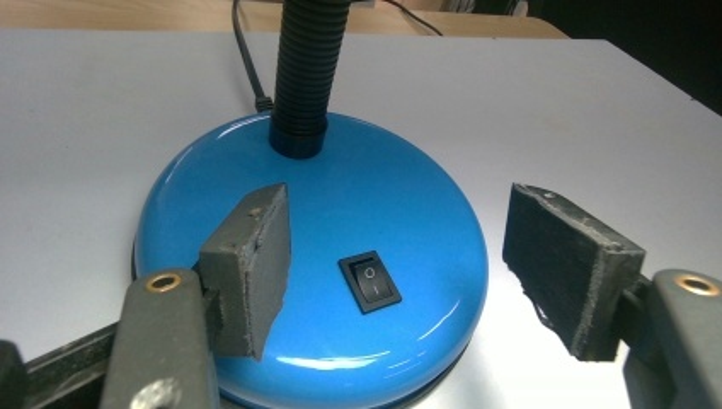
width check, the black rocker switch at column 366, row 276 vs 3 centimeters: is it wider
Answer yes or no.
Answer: no
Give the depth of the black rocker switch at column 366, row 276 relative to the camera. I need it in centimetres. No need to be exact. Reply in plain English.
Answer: Depth: 13 centimeters.
